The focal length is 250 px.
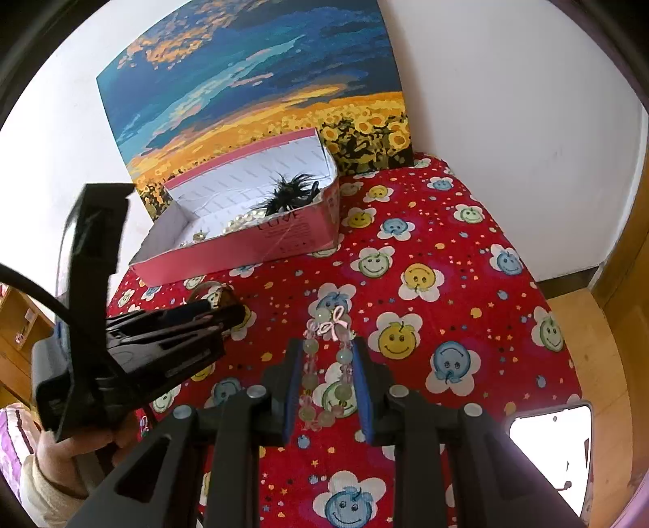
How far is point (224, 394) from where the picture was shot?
16.5 cm

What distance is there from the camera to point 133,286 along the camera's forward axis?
314 millimetres

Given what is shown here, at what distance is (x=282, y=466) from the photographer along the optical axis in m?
0.12

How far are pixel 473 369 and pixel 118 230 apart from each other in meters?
0.22

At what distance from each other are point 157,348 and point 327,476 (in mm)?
117

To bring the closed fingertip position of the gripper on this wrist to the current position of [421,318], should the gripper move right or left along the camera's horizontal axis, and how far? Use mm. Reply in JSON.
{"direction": "right", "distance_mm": 68}

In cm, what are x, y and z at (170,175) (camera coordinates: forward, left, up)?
(34.8, 27.3, 18.7)

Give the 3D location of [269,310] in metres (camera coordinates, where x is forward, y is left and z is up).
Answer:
(0.212, 0.049, -0.025)

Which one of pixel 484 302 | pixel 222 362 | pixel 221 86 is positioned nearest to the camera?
pixel 484 302

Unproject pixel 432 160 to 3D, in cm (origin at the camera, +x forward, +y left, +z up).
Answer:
(32.9, -16.7, 18.9)

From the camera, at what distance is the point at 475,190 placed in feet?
1.28

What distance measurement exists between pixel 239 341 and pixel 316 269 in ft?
0.31

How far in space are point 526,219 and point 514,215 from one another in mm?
47

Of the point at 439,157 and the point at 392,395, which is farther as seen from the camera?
the point at 439,157

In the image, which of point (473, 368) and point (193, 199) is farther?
point (193, 199)

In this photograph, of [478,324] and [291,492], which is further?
[478,324]

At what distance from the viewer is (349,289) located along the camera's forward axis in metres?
0.20

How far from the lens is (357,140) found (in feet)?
1.03

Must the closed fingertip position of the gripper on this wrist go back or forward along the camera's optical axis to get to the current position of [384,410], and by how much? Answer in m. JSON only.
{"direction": "back", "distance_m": 0.058}

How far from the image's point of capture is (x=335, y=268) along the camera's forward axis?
22.4 centimetres

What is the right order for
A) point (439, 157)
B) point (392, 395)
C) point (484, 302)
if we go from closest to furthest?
point (392, 395)
point (484, 302)
point (439, 157)

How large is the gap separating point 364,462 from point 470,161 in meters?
0.47

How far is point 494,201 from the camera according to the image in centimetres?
40.2

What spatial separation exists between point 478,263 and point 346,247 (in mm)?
125

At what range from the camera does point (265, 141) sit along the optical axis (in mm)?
299

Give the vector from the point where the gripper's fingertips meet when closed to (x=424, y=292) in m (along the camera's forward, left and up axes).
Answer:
(0.054, -0.076, 0.028)

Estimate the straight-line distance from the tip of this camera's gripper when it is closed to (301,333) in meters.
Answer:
0.06
